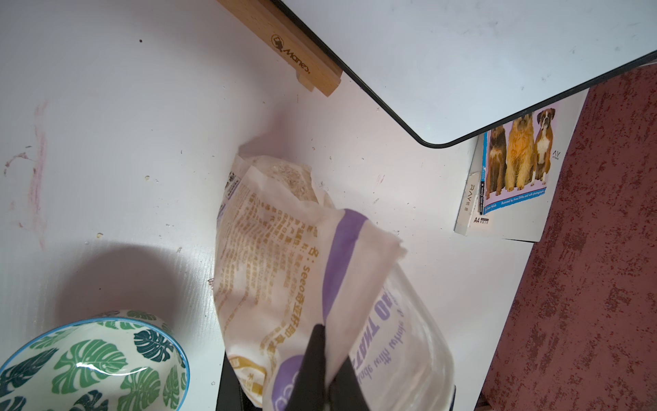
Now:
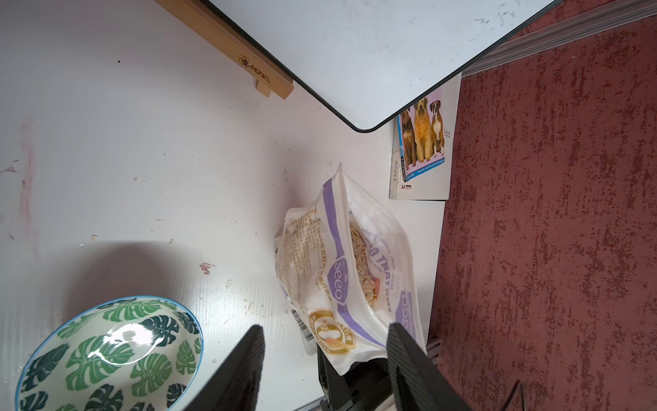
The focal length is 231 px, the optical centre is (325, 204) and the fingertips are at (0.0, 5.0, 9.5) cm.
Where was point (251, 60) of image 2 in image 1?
[286, 42]
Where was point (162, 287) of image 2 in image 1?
[165, 298]
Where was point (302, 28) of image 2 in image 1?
out of view
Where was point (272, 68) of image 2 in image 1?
[316, 55]
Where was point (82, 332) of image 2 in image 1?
[72, 336]
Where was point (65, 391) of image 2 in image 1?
[48, 395]
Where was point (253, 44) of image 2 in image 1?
[301, 29]
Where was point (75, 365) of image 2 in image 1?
[65, 366]
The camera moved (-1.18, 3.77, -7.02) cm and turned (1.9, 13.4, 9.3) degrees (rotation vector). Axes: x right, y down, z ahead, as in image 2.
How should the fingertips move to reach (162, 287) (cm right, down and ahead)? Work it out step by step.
In image 1: (165, 298)
Lens distortion: small
With the camera's turn undone = (165, 298) rotated by (-1.9, -13.4, -9.3) degrees = (88, 365)
Shift in y = 365 - 287 = 78 px
Pixels from centre = 365 - 204 = 161 px
Depth = (focal length * move down - pixels from centre * move ahead) / shift = (231 * 3.77 - 161 * (-7.02)) / 78 = (870.87 - (-1130.22)) / 78 = 2001.09 / 78 = 25.7 cm
Right of the camera ≈ -18.3 cm
Down from the camera ≈ 8.7 cm
Offset = (right, down, depth) - fingertips = (-18.3, 8.7, 25.7) - (0.0, 5.0, 9.5) = (-18.3, 3.7, 16.2) cm
Between the fingers? no
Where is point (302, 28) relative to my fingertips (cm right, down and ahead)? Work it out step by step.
In image 1: out of view, so can't triangulate
Depth by eye ≈ 23.0 cm
Right of the camera ≈ -2.3 cm
Down from the camera ≈ -16.4 cm
Offset = (right, down, depth) - fingertips = (-2.3, -16.4, 23.0) - (0.0, 5.0, 9.5) = (-2.3, -21.4, 13.5) cm
Between the fingers? no
